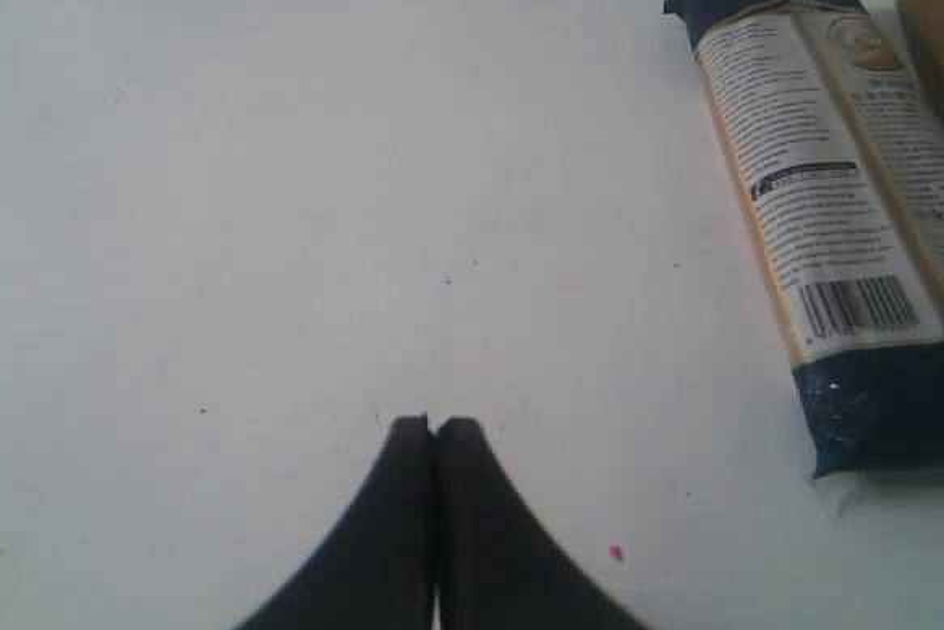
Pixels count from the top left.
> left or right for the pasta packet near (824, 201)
right
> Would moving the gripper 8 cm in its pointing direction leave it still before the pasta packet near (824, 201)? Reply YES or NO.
YES
